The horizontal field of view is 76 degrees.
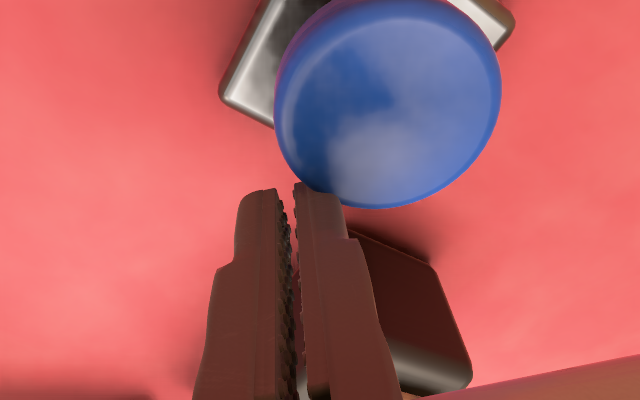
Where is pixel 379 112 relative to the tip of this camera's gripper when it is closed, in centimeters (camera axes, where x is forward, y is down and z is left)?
(-4.5, -0.8, -2.3)

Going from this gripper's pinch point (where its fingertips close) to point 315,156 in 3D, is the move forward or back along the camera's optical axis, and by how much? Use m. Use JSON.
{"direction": "back", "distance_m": 0.039}

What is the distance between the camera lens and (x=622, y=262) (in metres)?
0.203

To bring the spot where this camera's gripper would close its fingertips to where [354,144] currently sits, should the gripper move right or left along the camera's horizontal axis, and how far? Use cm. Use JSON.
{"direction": "right", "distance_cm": 1.8}

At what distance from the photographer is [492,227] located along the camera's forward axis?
0.182 m

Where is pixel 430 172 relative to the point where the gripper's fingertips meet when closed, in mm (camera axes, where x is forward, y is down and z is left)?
(-34, 4, -37)

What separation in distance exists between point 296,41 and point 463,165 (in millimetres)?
49

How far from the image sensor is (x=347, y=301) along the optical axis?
0.071m

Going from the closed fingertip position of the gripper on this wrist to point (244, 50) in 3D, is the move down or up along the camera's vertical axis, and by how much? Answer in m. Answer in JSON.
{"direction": "up", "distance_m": 0.032}

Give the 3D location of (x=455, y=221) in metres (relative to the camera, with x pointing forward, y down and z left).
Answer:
(0.178, 0.009, -0.059)

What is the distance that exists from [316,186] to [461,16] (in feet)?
0.156

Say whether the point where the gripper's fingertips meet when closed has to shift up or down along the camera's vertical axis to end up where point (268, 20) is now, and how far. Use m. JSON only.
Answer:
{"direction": "up", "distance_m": 0.038}

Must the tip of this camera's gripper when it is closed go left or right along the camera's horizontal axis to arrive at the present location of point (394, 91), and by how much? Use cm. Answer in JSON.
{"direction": "right", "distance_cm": 2.6}

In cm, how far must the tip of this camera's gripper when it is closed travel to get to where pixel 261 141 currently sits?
2.0

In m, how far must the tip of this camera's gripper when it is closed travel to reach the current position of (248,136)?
0.023

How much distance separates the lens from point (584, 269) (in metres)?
0.204

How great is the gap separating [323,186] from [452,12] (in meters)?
0.046

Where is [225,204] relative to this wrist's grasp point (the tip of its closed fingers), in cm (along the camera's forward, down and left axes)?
(3.0, 1.3, 2.8)

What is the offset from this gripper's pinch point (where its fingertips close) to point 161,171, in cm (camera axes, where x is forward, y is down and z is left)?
(1.9, 0.0, 4.9)

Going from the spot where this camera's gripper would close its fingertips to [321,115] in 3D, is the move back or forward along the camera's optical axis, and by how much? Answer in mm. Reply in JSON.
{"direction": "back", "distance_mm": 46}
